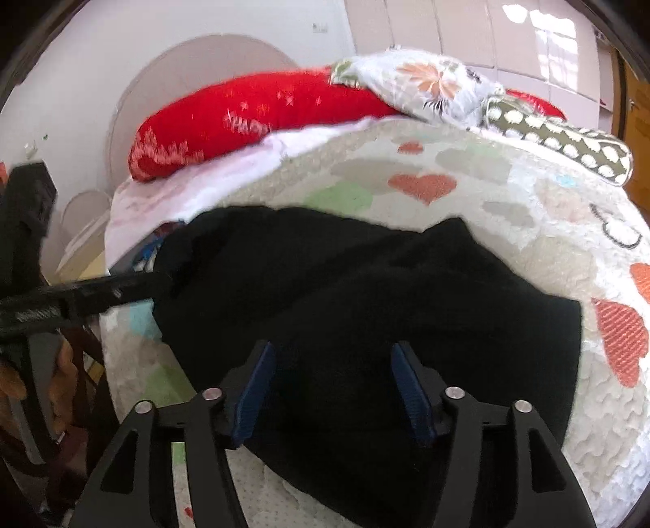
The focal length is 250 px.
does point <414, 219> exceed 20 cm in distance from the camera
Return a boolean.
True

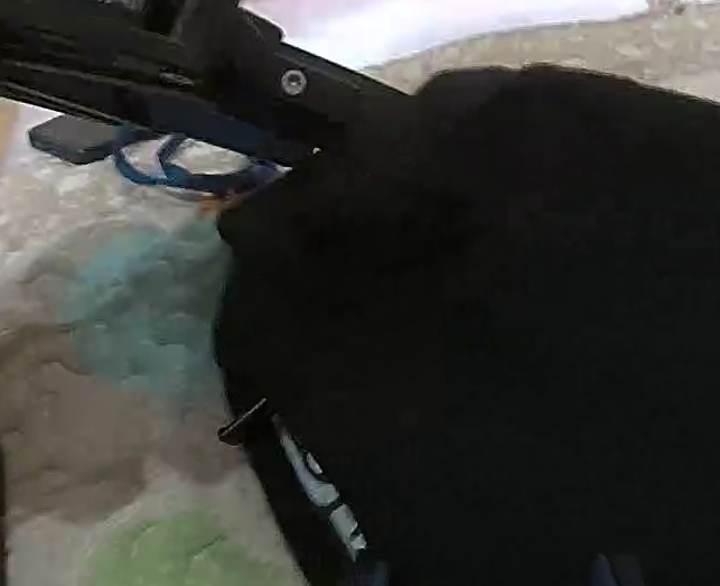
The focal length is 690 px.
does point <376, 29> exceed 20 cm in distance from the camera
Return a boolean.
True

